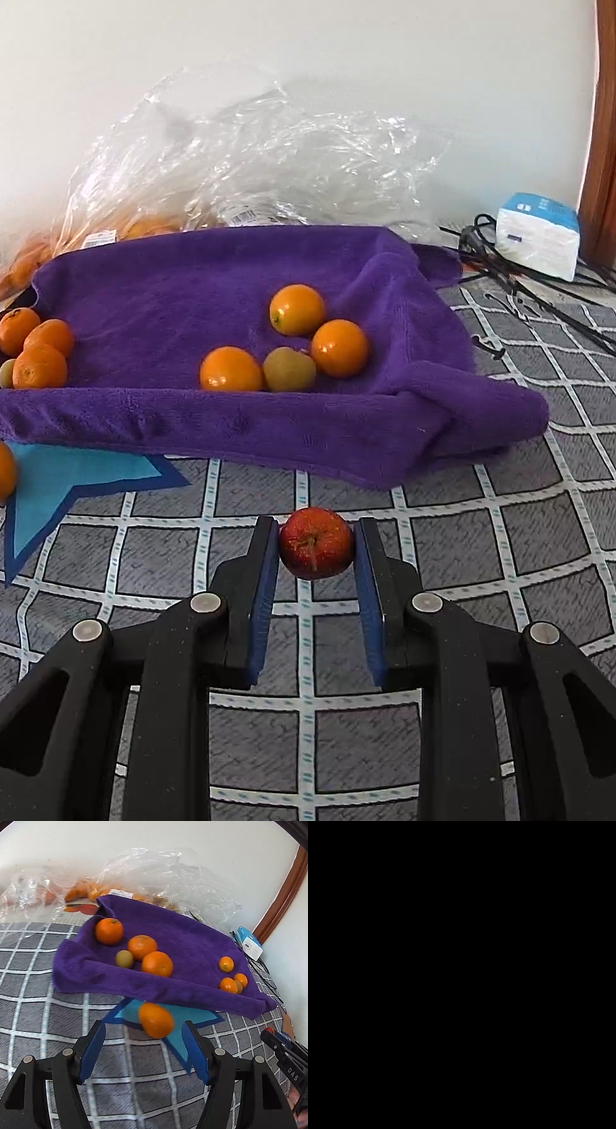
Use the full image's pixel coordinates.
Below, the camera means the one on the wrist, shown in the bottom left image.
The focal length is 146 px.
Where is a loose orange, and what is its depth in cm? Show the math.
Location: (155, 1020)
Edge pixels: (140, 1006), (168, 1034)
Apparent size = sqrt((168 - 140)**2 + (1034 - 1006)**2) = 40 px
Actual size ~ 4.1 cm
Depth = focal length * actual size / apparent size = 146 * 4.1 / 40 = 15.0 cm
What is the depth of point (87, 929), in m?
0.165
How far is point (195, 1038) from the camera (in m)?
0.086
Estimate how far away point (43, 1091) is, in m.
0.048
